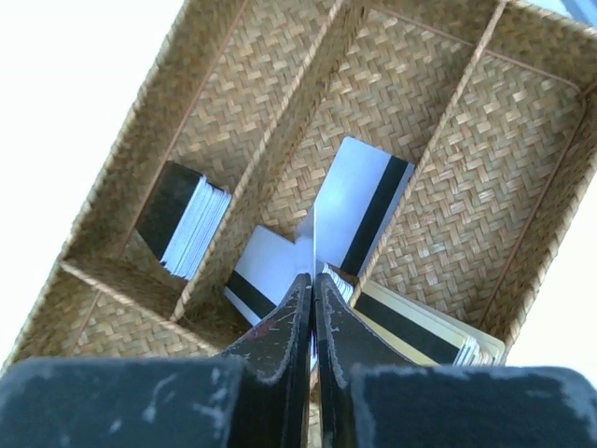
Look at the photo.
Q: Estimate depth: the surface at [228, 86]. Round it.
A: 30cm
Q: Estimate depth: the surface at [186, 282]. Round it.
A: 29cm
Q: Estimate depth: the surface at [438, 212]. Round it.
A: 27cm
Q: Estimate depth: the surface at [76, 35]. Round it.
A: 33cm
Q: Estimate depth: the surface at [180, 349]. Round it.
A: 29cm
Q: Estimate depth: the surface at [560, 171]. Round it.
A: 25cm
